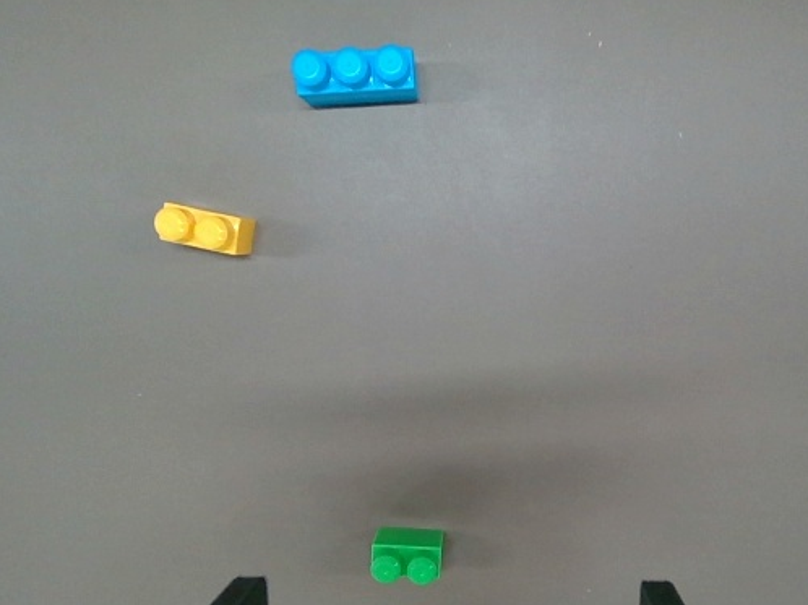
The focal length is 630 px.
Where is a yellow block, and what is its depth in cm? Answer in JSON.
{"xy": [184, 226], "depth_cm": 50.1}
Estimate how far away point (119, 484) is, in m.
0.583
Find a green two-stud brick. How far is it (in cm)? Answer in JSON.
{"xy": [403, 550], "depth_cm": 56.3}
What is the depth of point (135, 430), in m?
0.575
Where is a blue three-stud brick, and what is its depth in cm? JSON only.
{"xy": [349, 77], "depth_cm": 48.2}
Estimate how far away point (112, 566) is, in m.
0.597
